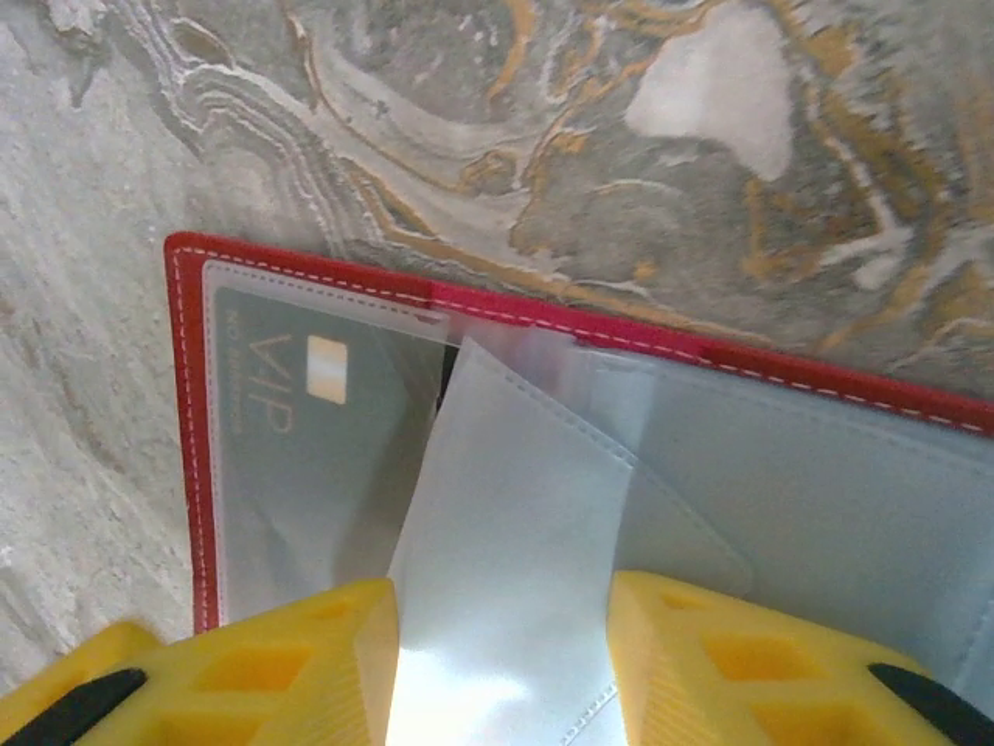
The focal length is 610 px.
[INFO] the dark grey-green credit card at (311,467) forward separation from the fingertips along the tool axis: 3.5 centimeters
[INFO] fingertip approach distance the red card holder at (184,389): 5.3 centimeters
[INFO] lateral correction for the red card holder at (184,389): 7.2 centimeters to the left
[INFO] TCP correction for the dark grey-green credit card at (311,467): 3.9 centimeters to the left, then 0.2 centimeters up
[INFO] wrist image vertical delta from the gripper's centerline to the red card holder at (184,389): 1.0 centimeters up
